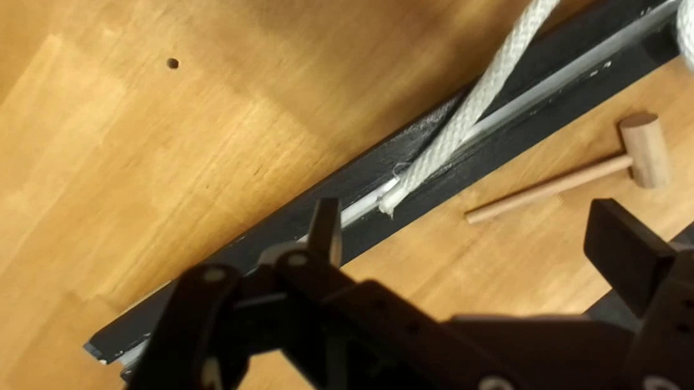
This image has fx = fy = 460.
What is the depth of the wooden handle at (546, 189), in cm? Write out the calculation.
Actual size ≈ 15.1 cm
Edge pixels: (466, 219), (632, 158)
Size in pixels = √((632 - 466)² + (219 - 158)²) = 177 px
Depth = focal length × actual size / size in pixels = 460 × 15.1 / 177 = 39.2 cm
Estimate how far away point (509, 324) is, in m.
0.093
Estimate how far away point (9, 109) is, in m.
0.386
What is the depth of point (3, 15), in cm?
36.3
